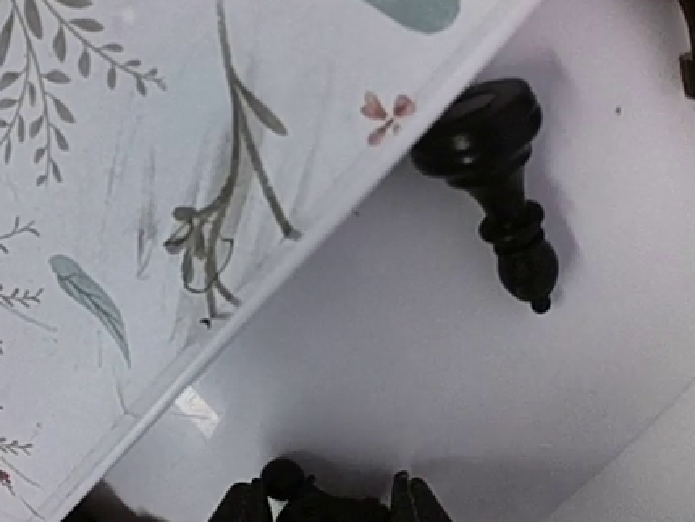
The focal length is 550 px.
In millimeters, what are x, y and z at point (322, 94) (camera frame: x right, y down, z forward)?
(-4, -26, 84)

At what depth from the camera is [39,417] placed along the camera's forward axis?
0.342 feet

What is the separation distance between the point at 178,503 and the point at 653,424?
100 mm

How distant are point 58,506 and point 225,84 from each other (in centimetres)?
10.5

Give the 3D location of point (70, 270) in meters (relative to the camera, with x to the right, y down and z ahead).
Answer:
(-0.052, 0.002, 0.094)

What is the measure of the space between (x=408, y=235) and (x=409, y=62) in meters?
0.03

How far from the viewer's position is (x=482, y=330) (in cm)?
9.3

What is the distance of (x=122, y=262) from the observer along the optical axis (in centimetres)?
9.3

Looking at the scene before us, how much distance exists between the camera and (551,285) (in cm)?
8.4

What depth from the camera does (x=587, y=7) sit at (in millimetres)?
78

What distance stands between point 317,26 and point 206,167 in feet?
0.10

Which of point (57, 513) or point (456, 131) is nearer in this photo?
point (456, 131)

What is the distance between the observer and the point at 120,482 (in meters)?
0.11

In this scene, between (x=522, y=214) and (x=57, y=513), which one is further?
(x=57, y=513)

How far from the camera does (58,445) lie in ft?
0.35

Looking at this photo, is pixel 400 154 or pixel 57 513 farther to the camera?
pixel 57 513

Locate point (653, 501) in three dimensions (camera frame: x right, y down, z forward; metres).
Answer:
(0.064, 0.051, 0.097)

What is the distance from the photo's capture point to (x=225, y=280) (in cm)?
9.4

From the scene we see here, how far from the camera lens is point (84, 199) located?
0.297 ft

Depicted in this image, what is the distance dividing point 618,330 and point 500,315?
23mm

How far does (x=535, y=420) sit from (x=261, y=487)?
5.2cm
